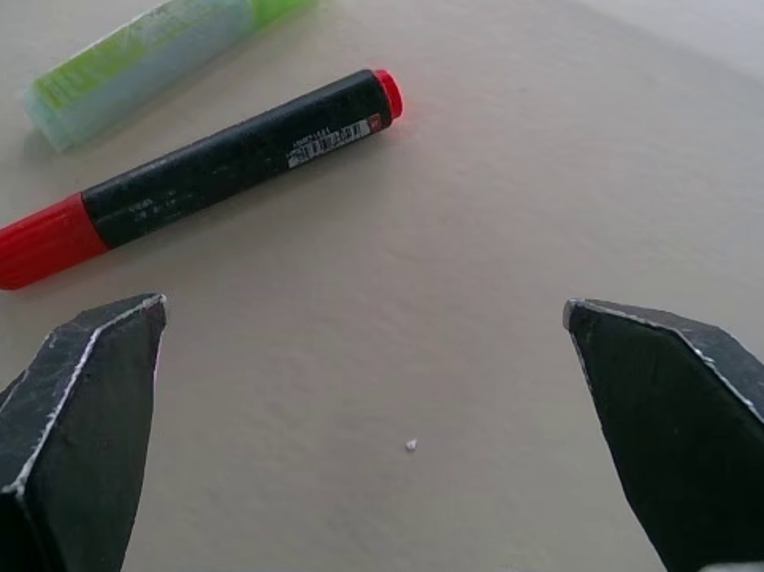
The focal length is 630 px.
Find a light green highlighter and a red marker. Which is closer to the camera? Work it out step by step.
Light green highlighter: at (91, 92), depth: about 20.1 cm
Red marker: at (206, 171), depth: about 17.7 cm
Depths: 17.7 < 20.1
Closer to the camera: red marker
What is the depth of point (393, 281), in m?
0.168
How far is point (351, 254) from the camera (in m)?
0.175
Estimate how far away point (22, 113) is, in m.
0.214
